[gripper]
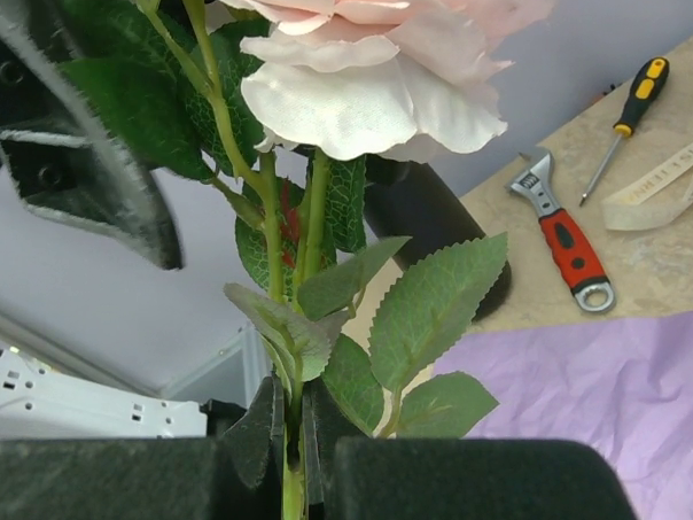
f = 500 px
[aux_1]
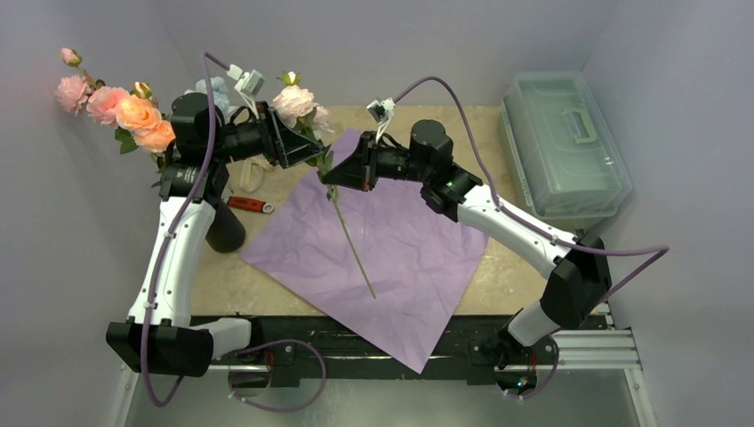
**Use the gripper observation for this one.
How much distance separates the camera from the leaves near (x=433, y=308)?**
136 millimetres

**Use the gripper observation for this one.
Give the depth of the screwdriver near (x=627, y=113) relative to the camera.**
580 millimetres

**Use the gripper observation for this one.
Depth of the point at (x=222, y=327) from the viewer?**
778 millimetres

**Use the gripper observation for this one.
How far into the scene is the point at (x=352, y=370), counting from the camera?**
147 millimetres

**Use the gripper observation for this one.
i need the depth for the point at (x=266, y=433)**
92 millimetres

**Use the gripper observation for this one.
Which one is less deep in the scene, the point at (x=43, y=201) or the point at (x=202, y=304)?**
The point at (x=43, y=201)

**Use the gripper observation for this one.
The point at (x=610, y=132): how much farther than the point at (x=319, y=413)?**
492 millimetres

